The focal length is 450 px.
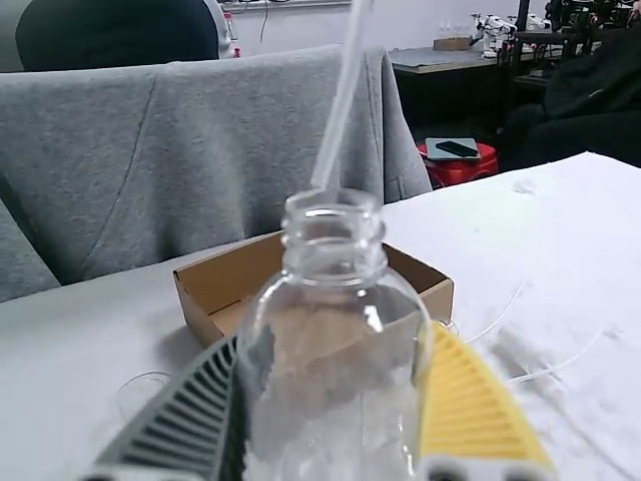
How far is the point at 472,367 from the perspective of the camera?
128 mm

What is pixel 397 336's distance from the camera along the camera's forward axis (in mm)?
121

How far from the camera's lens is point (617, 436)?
26.8 centimetres

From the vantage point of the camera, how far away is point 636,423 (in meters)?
0.275

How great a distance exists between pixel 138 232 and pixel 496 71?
63.75 inches

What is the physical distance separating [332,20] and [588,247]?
160.6cm

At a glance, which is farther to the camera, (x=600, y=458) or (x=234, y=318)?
(x=234, y=318)

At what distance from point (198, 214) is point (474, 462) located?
1.316 feet

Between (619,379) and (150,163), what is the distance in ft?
1.349

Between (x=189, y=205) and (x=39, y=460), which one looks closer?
(x=39, y=460)

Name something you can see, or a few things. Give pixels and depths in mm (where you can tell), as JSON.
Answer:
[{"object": "thin tube", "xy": [341, 101]}, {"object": "bottle", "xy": [326, 331], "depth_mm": 117}, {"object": "cardboard box", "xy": [204, 296], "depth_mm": 375}, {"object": "grey cloth", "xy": [150, 151], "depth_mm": 414}]

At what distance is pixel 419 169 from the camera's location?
576mm

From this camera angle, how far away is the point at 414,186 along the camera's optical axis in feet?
1.898

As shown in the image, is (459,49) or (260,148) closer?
(260,148)

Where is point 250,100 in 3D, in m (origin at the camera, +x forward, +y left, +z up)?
(0.436, 0.069, 0.136)

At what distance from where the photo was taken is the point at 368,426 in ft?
0.387

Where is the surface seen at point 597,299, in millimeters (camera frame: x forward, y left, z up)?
(381, -231, -48)

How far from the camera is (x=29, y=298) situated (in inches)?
18.41
